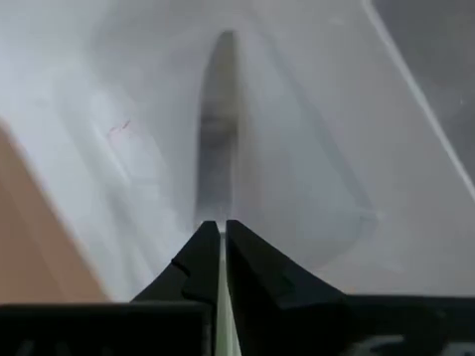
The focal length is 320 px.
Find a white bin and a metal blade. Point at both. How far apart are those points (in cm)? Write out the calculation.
White bin: at (79, 69), depth ≈ 18.9 cm
Metal blade: at (219, 99), depth ≈ 18.6 cm
Gap in the image plane ≈ 8.4 cm
Depth gap = 18.9 - 18.6 = 0.3 cm
Straight-line distance = sqrt(gap in the image plane^2 + depth gap^2) = sqrt(8.4^2 + 0.3^2) = 8.4 cm
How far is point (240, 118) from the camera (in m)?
0.186
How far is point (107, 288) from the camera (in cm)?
19.8
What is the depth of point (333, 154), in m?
0.185
